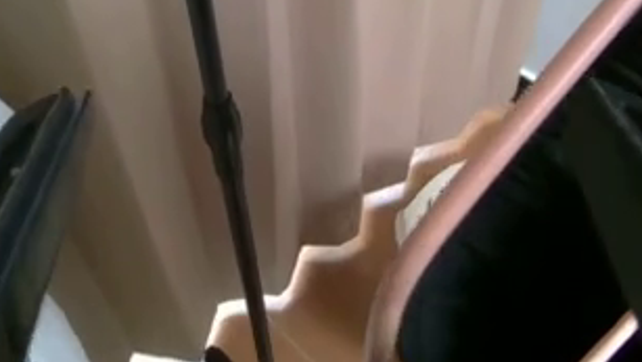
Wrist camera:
Q1. In this photo, does point (101, 302) lie less than 2 meters from the point the shot was taken from?
A1. Yes

Q2. In this photo, does point (344, 51) lie less than 0.8 meters from the point the shot was taken from?
A2. No

Q3. In this photo, does point (350, 141) lie less than 0.8 meters from the point the shot was taken from?
A3. No

Q4. In this photo, does point (341, 241) lie less than 3 meters from the point the shot was taken from?
A4. Yes

Q5. In this photo, does point (82, 256) lie less than 1.7 meters from the point the shot was taken from?
A5. Yes

Q6. In this photo, does point (279, 21) lie less than 0.46 meters from the point the shot was taken from?
A6. No

Q7. camera to point (203, 308) distance pls
A7. About 1.213 meters from the camera.

